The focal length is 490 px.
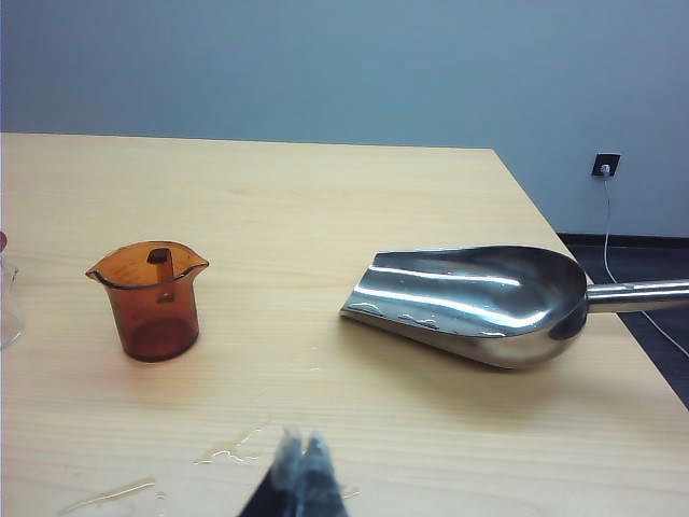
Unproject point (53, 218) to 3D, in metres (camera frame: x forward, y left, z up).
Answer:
(0.498, 0.301, 0.039)

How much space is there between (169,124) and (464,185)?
1308 mm

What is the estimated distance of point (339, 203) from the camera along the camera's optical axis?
559 mm

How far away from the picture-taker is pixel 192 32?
4.902 feet

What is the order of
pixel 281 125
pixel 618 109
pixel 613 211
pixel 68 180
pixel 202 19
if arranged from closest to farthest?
pixel 68 180 → pixel 202 19 → pixel 281 125 → pixel 618 109 → pixel 613 211

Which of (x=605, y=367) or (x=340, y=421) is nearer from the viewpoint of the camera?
(x=340, y=421)

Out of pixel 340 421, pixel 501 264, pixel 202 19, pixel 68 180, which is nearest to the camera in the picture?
pixel 340 421

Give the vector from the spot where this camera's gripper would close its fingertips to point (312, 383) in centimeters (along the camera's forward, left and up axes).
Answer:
(21.8, 1.5, -4.4)

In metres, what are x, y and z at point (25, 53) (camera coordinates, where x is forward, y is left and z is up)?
(1.493, 0.994, 0.622)

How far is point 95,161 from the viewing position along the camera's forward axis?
64.4 centimetres

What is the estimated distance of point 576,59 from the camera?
1.705m

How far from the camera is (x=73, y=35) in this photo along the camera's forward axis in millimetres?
1475

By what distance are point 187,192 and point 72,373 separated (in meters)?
0.294

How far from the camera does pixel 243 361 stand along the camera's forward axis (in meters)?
0.329

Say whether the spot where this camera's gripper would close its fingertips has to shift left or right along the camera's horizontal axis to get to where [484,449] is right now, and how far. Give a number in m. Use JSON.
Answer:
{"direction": "right", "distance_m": 0.084}

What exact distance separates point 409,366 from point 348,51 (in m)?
1.467

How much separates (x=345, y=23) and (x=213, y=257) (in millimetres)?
1333

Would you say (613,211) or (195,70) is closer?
(195,70)

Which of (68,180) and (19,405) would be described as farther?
(68,180)

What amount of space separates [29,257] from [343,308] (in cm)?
28.8

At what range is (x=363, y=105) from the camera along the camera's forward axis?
5.565 feet

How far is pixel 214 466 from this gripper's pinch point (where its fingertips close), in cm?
19.0

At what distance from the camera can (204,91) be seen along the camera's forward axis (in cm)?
158.9

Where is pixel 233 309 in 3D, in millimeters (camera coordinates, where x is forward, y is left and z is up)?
(378, 91, -41)

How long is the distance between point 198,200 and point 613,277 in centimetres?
180.2

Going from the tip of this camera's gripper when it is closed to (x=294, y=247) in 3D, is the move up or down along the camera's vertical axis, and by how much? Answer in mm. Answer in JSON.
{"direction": "up", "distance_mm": 46}

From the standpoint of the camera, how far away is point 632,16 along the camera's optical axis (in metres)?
1.638
